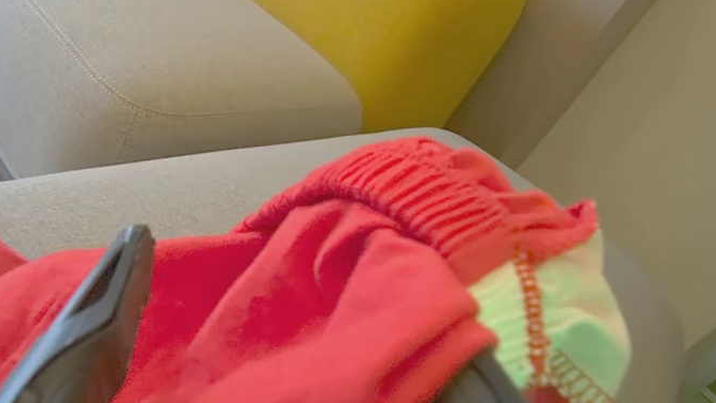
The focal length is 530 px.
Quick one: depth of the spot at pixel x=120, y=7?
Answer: Seen from the camera, the spot at pixel x=120, y=7 lies at a depth of 68.9 centimetres.
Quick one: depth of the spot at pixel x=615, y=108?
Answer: Seen from the camera, the spot at pixel x=615, y=108 lies at a depth of 134.9 centimetres.
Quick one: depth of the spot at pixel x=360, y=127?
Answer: Seen from the camera, the spot at pixel x=360, y=127 lies at a depth of 94.0 centimetres.
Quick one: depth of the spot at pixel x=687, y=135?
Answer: Seen from the camera, the spot at pixel x=687, y=135 lies at a depth of 129.2 centimetres.
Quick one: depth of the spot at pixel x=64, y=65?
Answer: Seen from the camera, the spot at pixel x=64, y=65 lies at a depth of 58.6 centimetres.
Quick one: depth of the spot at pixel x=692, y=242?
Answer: Seen from the camera, the spot at pixel x=692, y=242 lies at a depth of 132.2 centimetres.
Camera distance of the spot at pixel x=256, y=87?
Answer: Measured from the camera, the spot at pixel x=256, y=87 is 72.3 centimetres away.
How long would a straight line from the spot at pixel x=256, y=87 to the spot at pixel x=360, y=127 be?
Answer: The straight-line distance between the spot at pixel x=256, y=87 and the spot at pixel x=360, y=127 is 26.1 centimetres.
